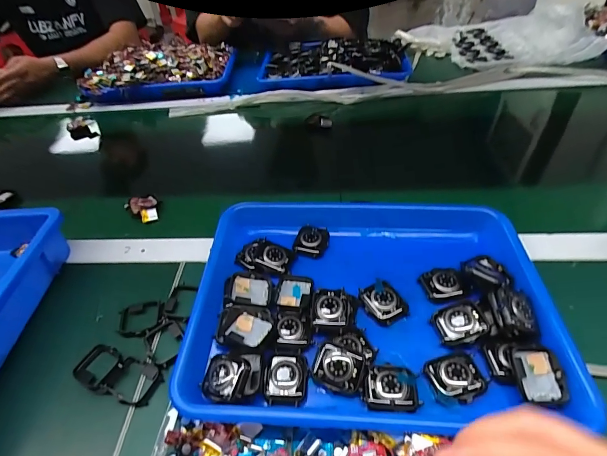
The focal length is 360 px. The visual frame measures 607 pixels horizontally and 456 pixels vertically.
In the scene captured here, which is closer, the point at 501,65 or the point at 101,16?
the point at 501,65

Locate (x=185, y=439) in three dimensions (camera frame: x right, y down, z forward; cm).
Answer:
(-9.7, 17.2, 28.9)

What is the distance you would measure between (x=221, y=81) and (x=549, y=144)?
4.875 feet

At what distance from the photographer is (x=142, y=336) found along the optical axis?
0.373m

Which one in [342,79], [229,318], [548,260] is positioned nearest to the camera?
[229,318]

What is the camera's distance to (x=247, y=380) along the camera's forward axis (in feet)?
0.988

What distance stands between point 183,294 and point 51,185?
962mm

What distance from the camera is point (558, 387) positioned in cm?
29.2

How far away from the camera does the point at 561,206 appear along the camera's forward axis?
5.799ft

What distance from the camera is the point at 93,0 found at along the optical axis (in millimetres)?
990

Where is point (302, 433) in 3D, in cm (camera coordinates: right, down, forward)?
(-0.1, 16.6, 29.2)

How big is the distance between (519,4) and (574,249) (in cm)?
213.2

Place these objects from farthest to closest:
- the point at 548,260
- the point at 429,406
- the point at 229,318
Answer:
1. the point at 548,260
2. the point at 229,318
3. the point at 429,406

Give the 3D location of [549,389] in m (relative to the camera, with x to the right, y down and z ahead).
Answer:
(0.194, 0.128, 0.292)

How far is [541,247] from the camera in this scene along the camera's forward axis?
42.3cm

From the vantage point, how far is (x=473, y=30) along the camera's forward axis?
92.4 centimetres

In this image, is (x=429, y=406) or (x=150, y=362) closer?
(x=429, y=406)

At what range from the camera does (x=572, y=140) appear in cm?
154.7

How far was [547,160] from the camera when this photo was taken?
1.665 m

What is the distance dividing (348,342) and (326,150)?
101.3cm

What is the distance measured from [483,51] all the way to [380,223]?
62.2 centimetres

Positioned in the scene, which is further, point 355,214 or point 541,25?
point 541,25

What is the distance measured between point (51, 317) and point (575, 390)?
1.738 feet
